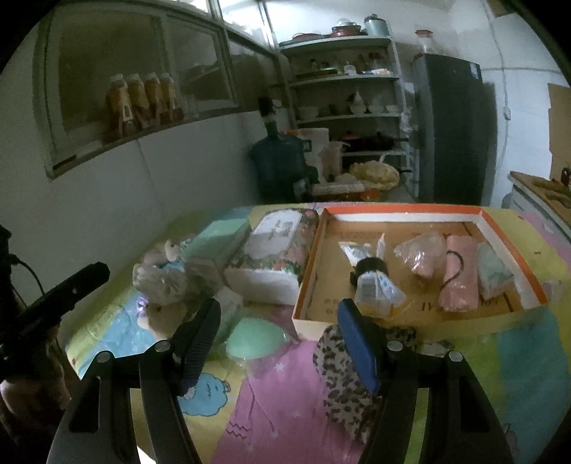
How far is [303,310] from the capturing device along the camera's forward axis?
0.212 m

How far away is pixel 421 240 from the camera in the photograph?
0.710 feet

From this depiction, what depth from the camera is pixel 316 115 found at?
1681 millimetres

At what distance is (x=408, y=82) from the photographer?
1395 mm

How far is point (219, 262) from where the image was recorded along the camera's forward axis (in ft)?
0.796

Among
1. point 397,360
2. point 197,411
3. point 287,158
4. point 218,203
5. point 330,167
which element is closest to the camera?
point 397,360

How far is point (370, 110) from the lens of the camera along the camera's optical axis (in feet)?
4.933

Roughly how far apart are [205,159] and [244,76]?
0.902m

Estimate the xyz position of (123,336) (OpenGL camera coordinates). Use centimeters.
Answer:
(-23.1, -13.6, -23.9)

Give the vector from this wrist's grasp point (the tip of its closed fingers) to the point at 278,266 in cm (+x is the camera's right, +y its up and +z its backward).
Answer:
(-0.4, 1.4, -8.9)

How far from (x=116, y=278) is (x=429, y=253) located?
560mm

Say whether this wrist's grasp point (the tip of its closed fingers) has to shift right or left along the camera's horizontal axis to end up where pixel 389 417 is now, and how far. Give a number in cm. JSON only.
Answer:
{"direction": "right", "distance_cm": 2.9}

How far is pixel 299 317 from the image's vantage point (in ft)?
0.654

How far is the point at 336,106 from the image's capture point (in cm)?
165.1

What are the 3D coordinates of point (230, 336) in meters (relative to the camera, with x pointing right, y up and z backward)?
(-0.047, -0.085, -0.187)

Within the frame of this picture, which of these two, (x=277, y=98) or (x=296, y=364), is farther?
(x=277, y=98)

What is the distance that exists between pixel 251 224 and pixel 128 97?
1.533 ft

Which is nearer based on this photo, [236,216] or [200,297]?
[200,297]

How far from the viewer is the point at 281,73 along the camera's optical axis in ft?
5.346

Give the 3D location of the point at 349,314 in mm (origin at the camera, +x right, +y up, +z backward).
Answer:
(33, -34, -98)

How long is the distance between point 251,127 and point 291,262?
3.416ft

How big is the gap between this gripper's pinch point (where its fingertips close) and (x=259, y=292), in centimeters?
11.5

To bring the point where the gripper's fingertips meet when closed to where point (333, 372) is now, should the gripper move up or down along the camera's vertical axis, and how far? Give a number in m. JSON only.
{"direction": "down", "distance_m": 0.063}

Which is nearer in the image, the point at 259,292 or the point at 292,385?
the point at 292,385

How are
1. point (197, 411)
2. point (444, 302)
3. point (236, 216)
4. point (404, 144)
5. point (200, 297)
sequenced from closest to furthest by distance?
point (197, 411)
point (444, 302)
point (200, 297)
point (236, 216)
point (404, 144)

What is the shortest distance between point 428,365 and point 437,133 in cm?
191.0

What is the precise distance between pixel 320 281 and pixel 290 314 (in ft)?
0.188
